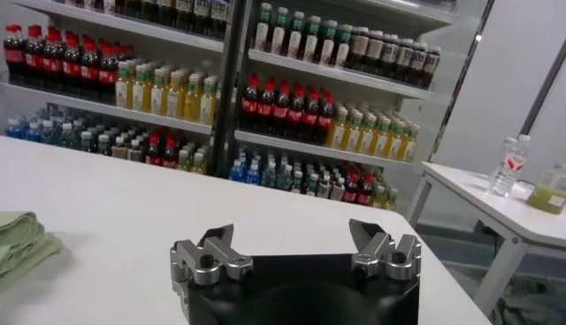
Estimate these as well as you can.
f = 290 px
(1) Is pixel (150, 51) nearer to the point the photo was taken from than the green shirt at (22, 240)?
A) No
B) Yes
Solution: A) No
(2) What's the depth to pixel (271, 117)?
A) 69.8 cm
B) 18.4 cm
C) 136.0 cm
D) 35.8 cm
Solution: C) 136.0 cm
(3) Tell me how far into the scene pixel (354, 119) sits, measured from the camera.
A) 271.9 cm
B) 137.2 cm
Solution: B) 137.2 cm
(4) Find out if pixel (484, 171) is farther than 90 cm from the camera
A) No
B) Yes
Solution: B) Yes
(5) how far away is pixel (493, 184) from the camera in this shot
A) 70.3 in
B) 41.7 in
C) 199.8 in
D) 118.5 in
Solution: B) 41.7 in
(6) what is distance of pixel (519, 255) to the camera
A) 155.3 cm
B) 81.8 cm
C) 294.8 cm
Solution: B) 81.8 cm
